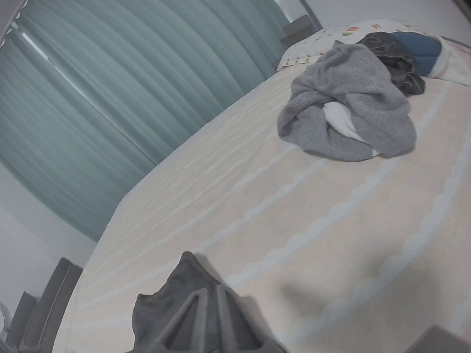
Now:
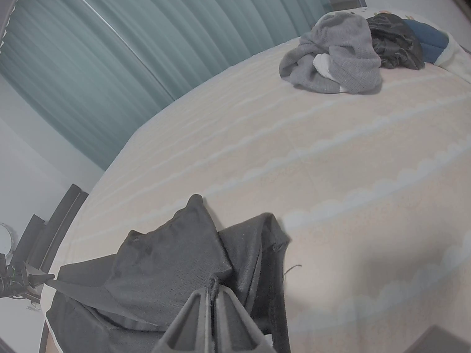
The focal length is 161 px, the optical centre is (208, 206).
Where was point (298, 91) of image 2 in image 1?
[317, 160]
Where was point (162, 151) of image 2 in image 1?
[154, 248]
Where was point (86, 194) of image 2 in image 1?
[77, 266]
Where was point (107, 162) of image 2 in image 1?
[95, 232]
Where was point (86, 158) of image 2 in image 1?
[74, 228]
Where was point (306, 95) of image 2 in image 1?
[333, 168]
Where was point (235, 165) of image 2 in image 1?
[274, 310]
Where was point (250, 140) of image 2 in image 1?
[283, 258]
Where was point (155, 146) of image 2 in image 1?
[143, 235]
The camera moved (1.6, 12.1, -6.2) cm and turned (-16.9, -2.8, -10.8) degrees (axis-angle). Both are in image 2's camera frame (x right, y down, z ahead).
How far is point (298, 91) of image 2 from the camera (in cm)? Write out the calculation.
In image 1: (317, 160)
Lens distortion: too large to triangulate
Depth by eye ~ 23.0 cm
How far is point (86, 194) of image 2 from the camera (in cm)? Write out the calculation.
In image 1: (77, 266)
Lens distortion: too large to triangulate
Depth by eye ~ 193.3 cm
